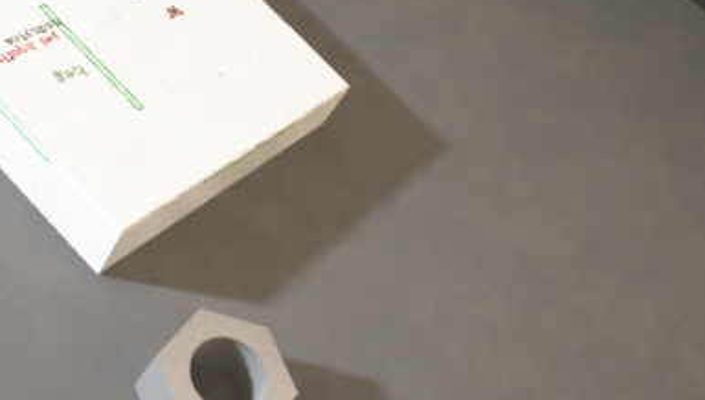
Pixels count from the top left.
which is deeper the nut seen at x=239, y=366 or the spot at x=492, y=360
The spot at x=492, y=360, I'd say.
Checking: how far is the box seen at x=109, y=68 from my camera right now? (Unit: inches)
Around 11.9 in.
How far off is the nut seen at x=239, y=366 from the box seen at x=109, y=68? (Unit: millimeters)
Around 109 mm.
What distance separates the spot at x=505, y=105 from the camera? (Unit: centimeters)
It's 45.0 cm away.
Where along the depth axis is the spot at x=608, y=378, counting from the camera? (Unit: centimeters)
I'd estimate 37.4 cm.
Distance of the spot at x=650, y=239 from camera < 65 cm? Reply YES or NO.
YES
